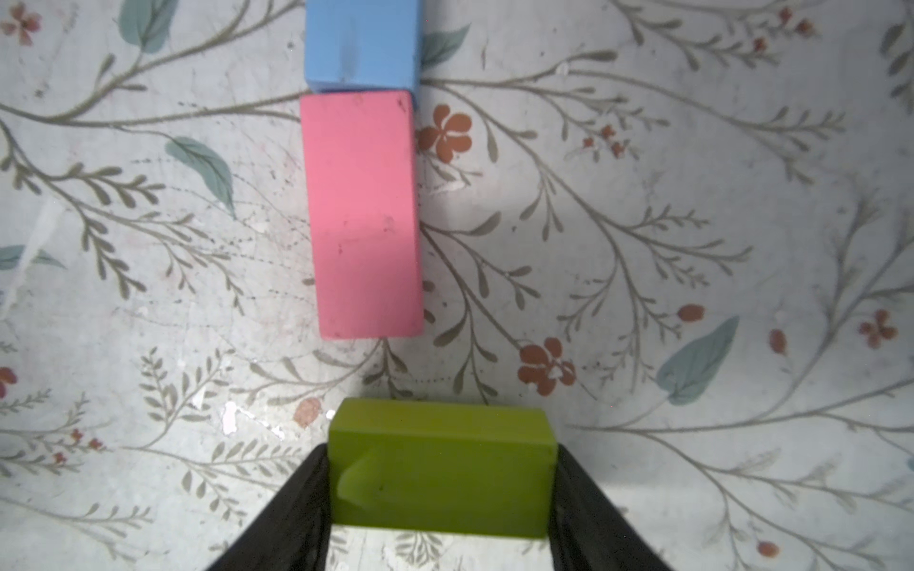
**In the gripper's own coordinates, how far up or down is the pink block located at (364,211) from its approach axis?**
up 2.6 inches

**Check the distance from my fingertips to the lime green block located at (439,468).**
around 0.5 inches

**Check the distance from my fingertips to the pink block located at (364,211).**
around 2.8 inches

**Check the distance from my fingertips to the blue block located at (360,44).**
around 4.3 inches

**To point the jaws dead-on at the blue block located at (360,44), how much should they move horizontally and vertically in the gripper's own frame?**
left 0.9 inches; up 4.0 inches

